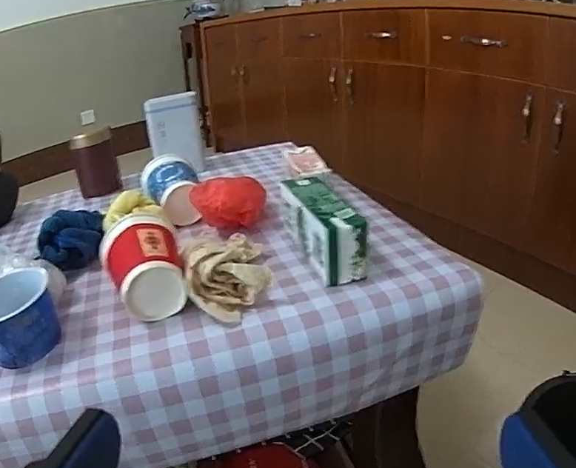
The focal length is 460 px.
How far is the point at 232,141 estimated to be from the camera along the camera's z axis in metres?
2.40

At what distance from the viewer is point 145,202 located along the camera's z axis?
492 mm

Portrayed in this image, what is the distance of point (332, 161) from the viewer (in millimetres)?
1719

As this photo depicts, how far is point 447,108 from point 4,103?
243.5cm

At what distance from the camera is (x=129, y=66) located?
2618 mm

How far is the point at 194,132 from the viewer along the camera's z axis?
0.68 meters

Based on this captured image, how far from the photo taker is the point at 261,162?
0.72 meters

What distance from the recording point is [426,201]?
137.5cm

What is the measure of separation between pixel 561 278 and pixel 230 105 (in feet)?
5.88

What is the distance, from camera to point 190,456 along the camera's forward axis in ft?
1.08

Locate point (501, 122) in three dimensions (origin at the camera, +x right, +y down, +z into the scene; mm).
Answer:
(544, -300, 1055)

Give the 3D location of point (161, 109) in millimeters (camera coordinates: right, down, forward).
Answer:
(-193, -192, 656)

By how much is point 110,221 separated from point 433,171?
107.6 centimetres

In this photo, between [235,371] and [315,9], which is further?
[315,9]

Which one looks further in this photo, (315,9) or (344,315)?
(315,9)

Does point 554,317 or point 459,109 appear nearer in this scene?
point 554,317

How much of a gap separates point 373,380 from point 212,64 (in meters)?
2.27
